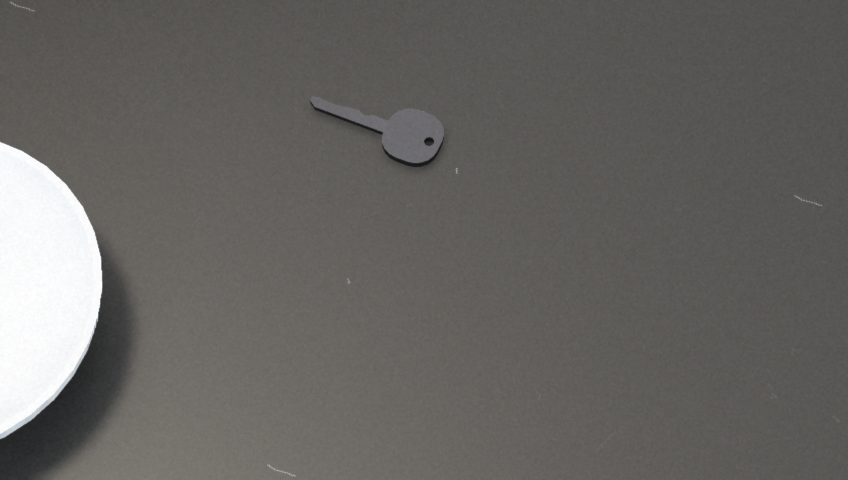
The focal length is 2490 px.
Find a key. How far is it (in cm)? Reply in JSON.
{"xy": [395, 131], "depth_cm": 100.1}
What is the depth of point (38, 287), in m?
0.97
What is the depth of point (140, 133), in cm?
100.6
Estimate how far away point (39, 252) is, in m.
0.97
